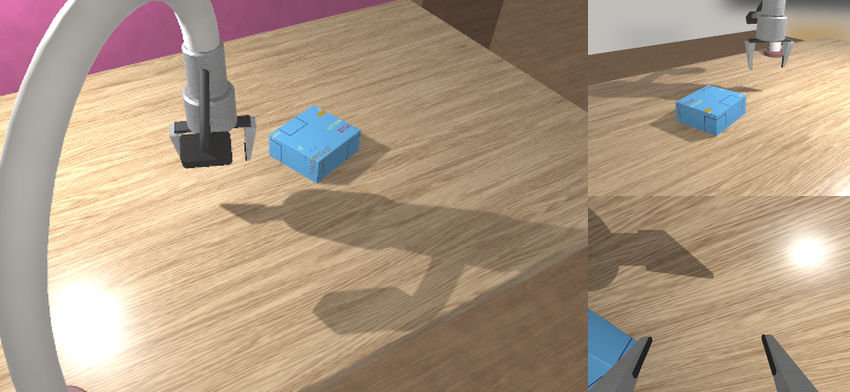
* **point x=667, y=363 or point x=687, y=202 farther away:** Point x=667, y=363.
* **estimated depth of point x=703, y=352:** 0.267 m.
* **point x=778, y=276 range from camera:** 0.202 m.
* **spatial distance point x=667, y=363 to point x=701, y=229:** 0.214 m.
